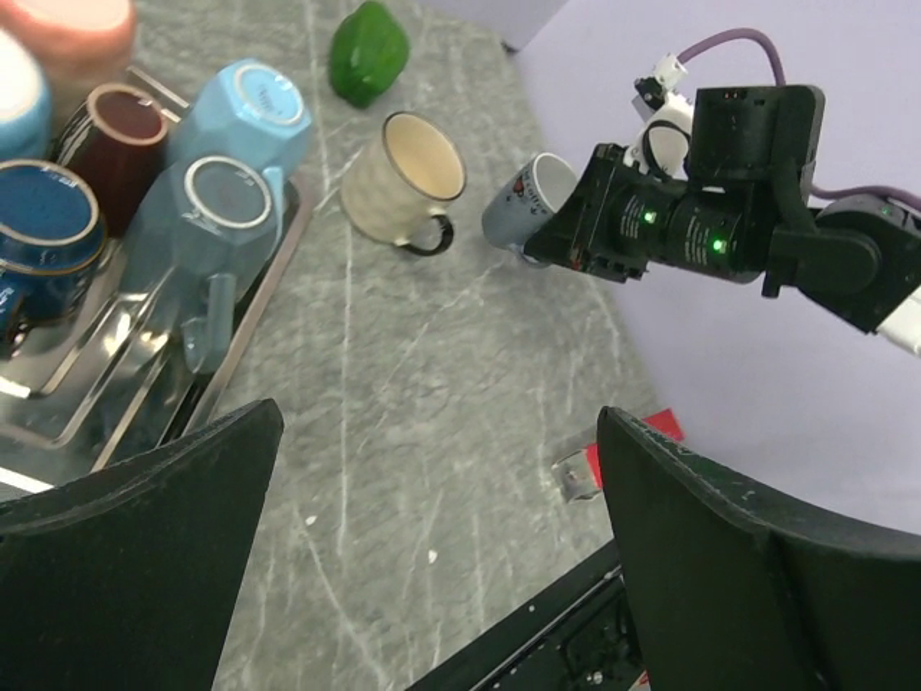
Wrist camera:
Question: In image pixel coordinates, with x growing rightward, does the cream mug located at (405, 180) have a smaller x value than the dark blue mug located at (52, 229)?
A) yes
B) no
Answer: B

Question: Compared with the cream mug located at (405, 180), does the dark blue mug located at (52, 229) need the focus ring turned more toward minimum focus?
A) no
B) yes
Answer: B

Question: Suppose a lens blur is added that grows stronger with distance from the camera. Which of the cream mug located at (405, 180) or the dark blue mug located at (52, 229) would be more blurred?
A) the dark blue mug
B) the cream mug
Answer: B

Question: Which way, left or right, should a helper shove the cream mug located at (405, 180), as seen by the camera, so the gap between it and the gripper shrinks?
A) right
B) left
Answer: A

